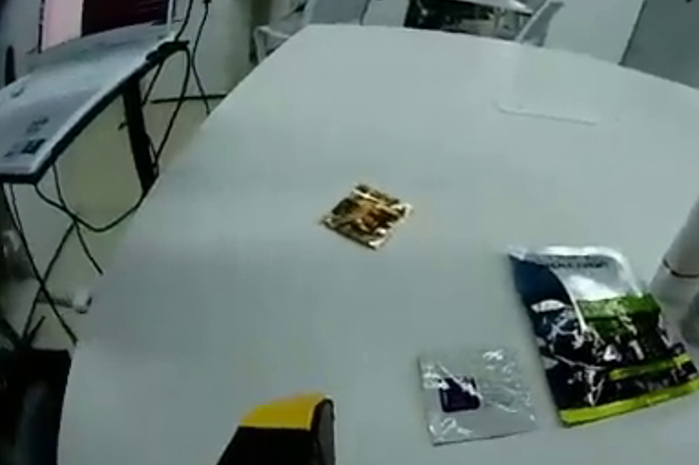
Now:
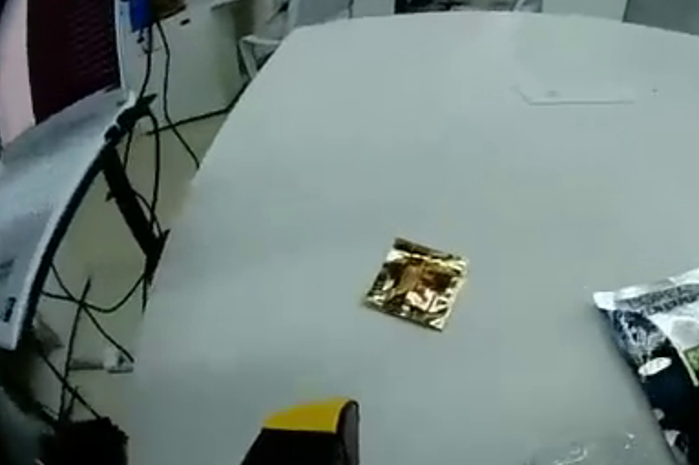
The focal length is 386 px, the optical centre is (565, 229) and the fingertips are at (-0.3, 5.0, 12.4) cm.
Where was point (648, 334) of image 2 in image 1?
[548, 281]
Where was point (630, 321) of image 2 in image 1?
[533, 269]
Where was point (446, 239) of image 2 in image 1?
[399, 191]
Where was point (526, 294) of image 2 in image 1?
[452, 237]
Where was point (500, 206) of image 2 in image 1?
[451, 176]
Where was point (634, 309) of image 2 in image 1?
[539, 261]
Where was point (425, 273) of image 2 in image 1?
[374, 209]
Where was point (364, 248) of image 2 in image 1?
[329, 188]
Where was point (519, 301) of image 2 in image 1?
[445, 241]
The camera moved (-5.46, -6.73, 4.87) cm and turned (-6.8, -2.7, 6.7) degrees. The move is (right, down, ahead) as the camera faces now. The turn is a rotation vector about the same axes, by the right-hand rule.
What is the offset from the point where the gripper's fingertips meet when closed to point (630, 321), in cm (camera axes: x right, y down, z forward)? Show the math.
In image 1: (533, 269)
Lens distortion: small
Corrected for the turn = (533, 269) rotated by (6.8, 2.7, -6.7) degrees = (554, 225)
Parallax in y = 225 − 321 = -96 px
Pixels from centre = 225 − 229 = -4 px
Depth = (focal length × move down − pixels from centre × move ahead) ÷ parallax = (386 × (-6.73) − (-4) × 4.87) ÷ (-96) = (-2597.78 − (-19.48)) ÷ (-96) = -2578.3 ÷ (-96) = 26.9 cm
Right of the camera ≈ 4.7 cm
Down from the camera ≈ 6.7 cm
Offset = (right, down, depth) − fingertips = (4.7, 6.7, 26.9) − (-0.3, 5.0, 12.4) = (5.0, 1.7, 14.5) cm
Would closing now pinch that exact spot? no
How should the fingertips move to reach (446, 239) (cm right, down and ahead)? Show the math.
In image 1: (399, 191)
Lens distortion: small
Corrected for the turn = (399, 191) rotated by (6.8, 2.7, -6.7) degrees = (412, 164)
Parallax in y = 164 − 239 = -75 px
Pixels from centre = 164 − 229 = -65 px
Depth = (focal length × move down − pixels from centre × move ahead) ÷ parallax = (386 × (-6.73) − (-65) × 4.87) ÷ (-75) = (-2597.78 − (-316.55)) ÷ (-75) = -2281.23 ÷ (-75) = 30.4 cm
Right of the camera ≈ -9.7 cm
Down from the camera ≈ 0.9 cm
Offset = (right, down, depth) − fingertips = (-9.7, 0.9, 30.4) − (-0.3, 5.0, 12.4) = (-9.4, -4.1, 18.0) cm
Would closing now pinch that exact spot? no
